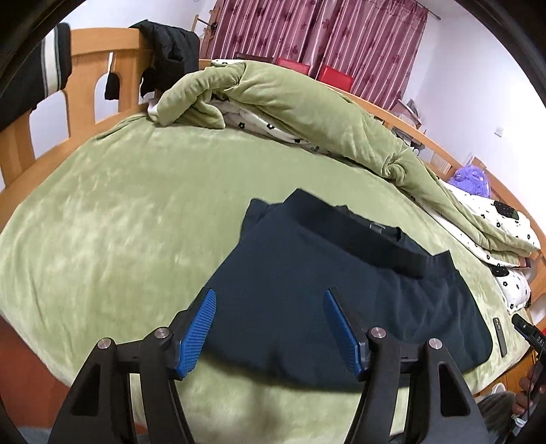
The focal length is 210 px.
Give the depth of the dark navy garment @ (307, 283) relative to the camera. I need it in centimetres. Roughly 25.2 cm.
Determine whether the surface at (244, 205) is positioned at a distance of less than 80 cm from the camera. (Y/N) Y.
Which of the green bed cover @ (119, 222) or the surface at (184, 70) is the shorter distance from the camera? The green bed cover @ (119, 222).
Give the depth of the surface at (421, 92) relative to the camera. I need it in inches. Roughly 61.6 in.
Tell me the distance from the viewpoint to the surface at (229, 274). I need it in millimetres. Roughly 227 mm.
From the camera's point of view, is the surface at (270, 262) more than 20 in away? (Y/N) N.
